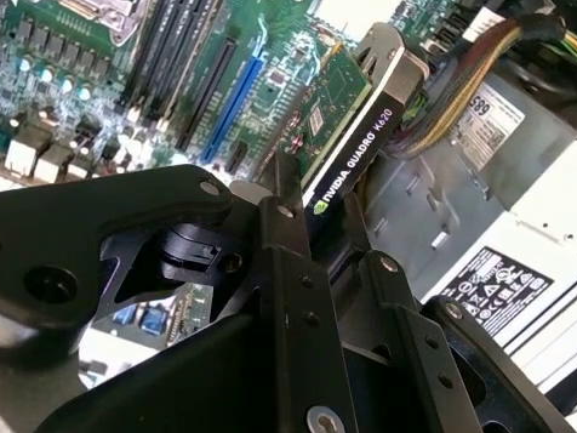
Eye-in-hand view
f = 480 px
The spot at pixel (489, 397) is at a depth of 3.9 inches.
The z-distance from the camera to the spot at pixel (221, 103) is 13.6 inches.
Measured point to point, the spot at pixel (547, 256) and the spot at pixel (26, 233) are 9.7 inches apart.
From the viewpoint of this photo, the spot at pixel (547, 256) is 9.7 inches away.
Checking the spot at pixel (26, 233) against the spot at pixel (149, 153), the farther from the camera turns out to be the spot at pixel (149, 153).
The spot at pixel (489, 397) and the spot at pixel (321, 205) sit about 2.7 inches from each other.
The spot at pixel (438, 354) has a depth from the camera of 3.5 inches.
